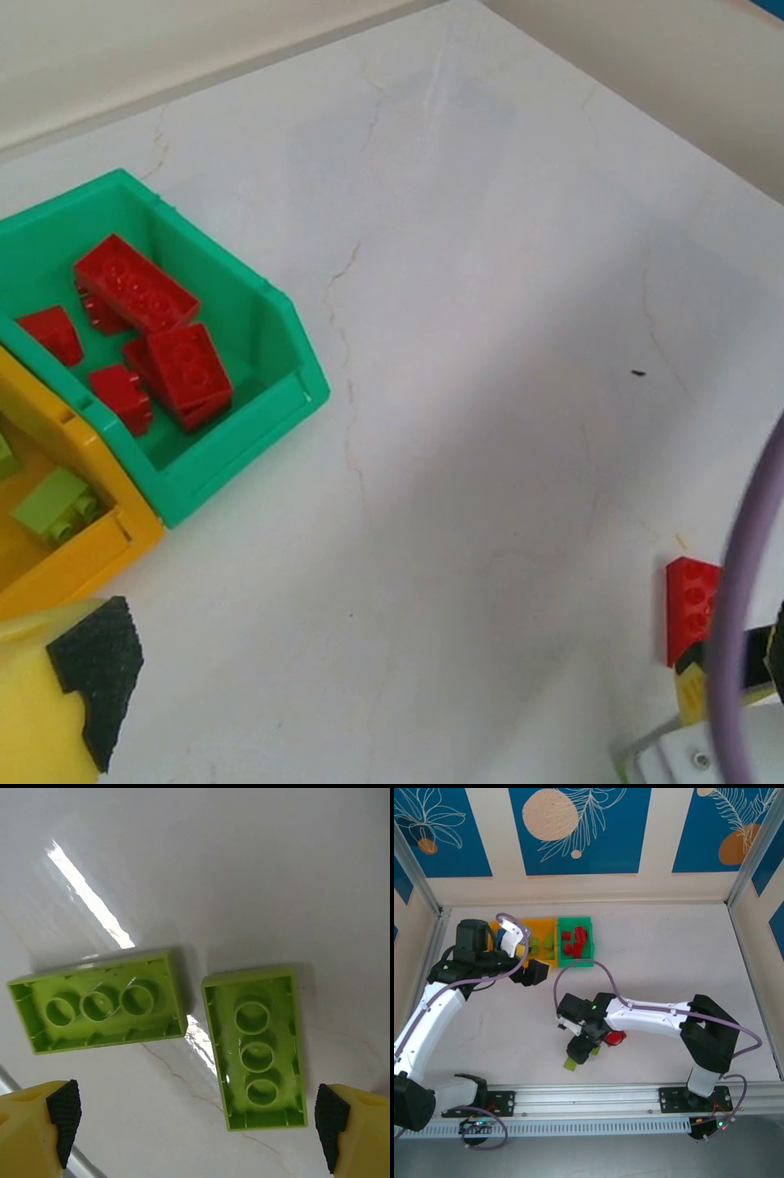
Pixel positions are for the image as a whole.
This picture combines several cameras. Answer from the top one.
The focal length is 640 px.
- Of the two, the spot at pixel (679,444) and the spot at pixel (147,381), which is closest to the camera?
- The spot at pixel (147,381)
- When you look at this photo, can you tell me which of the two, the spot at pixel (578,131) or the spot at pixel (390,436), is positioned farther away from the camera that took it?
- The spot at pixel (578,131)
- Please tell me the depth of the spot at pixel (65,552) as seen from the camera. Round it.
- About 30 centimetres
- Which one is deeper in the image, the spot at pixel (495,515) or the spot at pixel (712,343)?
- The spot at pixel (712,343)
